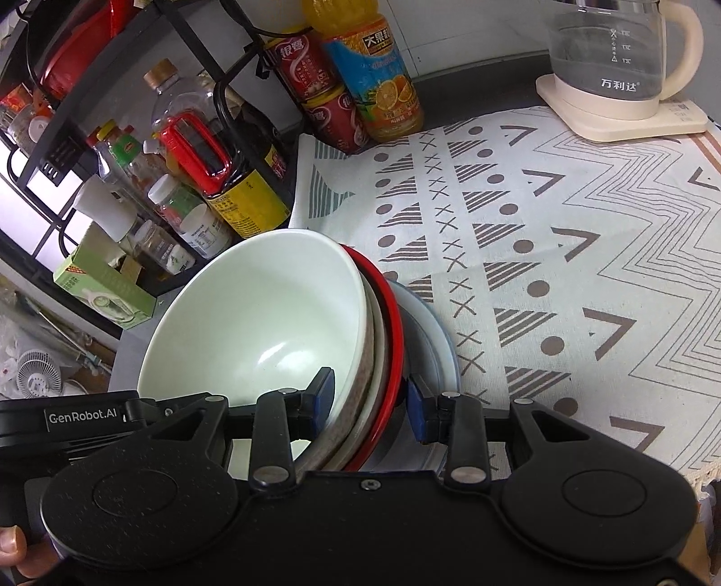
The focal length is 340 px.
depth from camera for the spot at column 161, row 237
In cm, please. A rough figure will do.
40 cm
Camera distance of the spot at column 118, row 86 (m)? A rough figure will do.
0.34 m
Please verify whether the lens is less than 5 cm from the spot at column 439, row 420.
no
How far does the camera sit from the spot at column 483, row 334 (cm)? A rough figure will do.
24 cm
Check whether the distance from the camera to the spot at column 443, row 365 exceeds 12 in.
no
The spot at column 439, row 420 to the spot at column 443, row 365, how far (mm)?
98 mm
